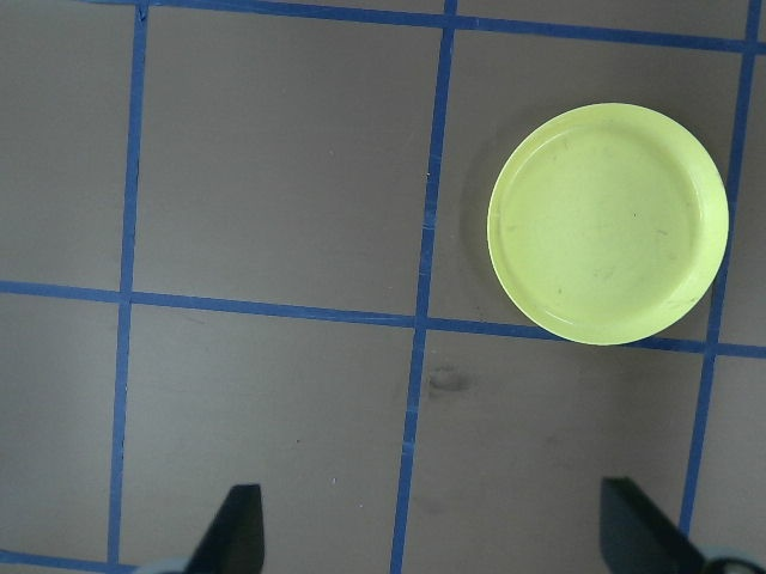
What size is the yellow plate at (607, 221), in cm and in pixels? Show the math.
Physical size ≈ 18.5 cm
Opposite edges: (522, 310), (694, 137)
Size in the image = √((694 − 522)² + (310 − 137)²) = 244 px
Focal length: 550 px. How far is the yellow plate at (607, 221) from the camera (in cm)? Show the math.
Distance = focal length × physical size / size in the image = 550 × 18.5 / 244 = 41.7 cm
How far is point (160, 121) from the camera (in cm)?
44.2
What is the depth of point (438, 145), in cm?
44.0
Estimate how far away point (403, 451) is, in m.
0.464
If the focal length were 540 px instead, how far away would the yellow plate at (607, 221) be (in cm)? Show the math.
Distance = focal length × physical size / size in the image = 540 × 18.5 / 244 = 40.9 cm
